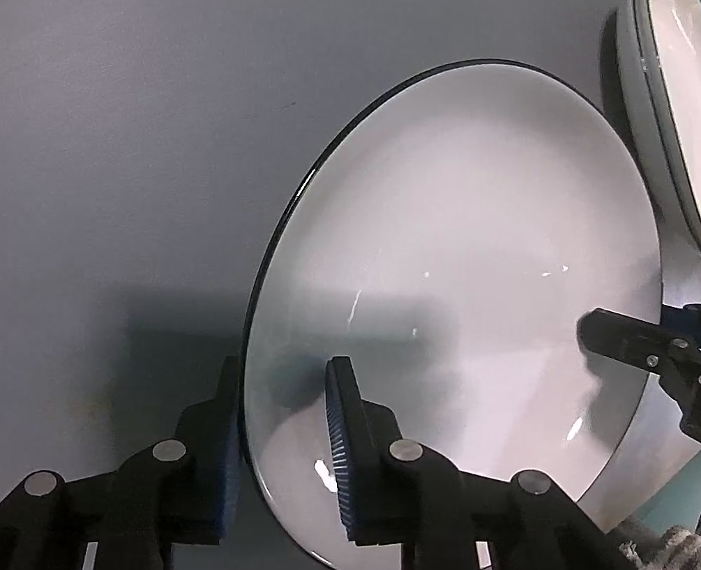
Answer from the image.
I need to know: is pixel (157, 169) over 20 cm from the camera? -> No
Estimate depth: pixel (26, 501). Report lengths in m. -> It's about 0.05 m away.
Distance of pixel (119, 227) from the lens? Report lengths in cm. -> 11 cm, roughly.
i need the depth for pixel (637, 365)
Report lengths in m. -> 0.14 m from the camera.
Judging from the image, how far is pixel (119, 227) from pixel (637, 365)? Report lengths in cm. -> Roughly 18 cm.
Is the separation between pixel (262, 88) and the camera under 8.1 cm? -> No
